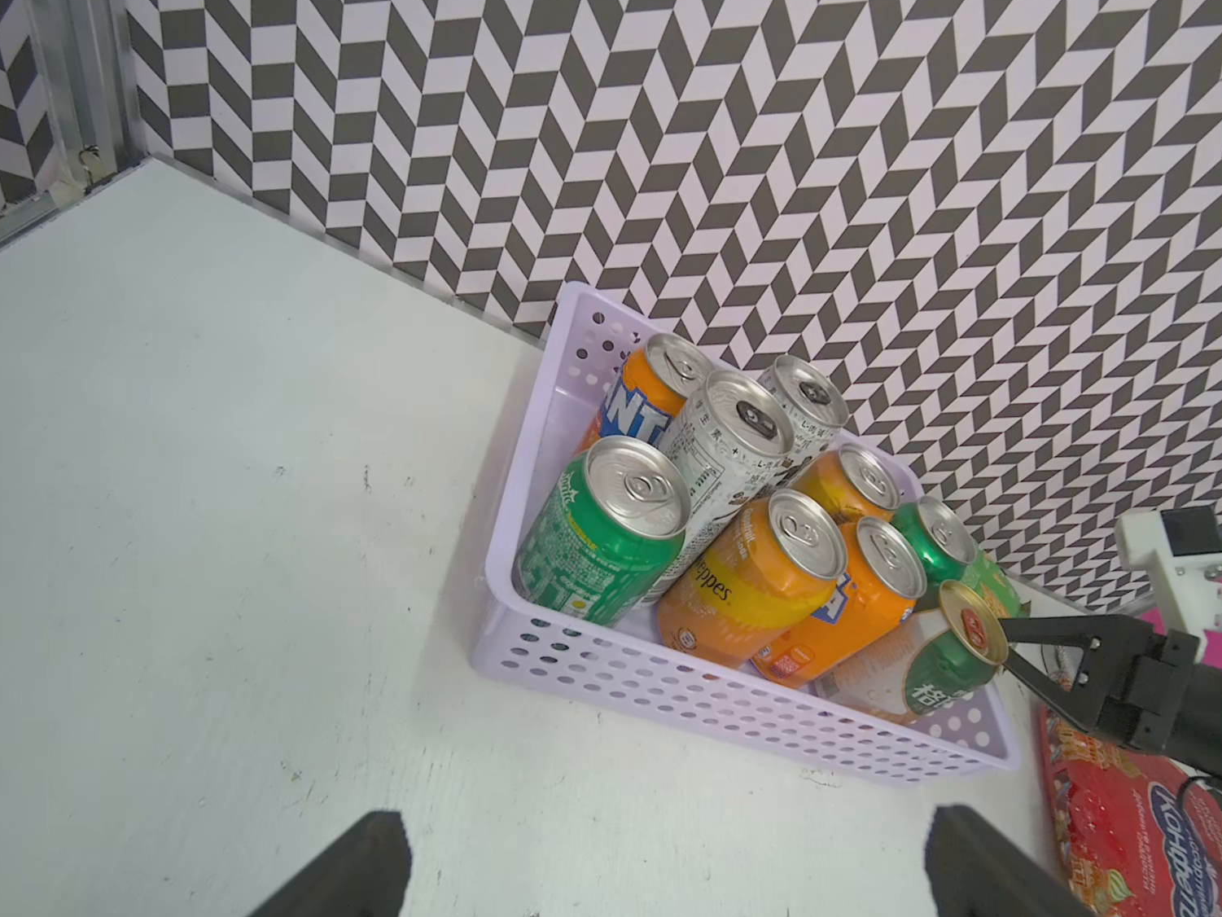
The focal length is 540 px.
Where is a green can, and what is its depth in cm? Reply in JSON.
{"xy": [603, 542], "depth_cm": 25.2}
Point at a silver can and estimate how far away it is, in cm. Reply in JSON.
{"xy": [728, 437], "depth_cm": 27.4}
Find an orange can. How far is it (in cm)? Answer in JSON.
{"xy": [771, 566], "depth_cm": 29.5}
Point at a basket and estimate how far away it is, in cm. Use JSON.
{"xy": [608, 668], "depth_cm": 27.4}
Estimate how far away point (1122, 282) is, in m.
0.442
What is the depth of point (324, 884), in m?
0.073
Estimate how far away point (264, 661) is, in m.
0.244
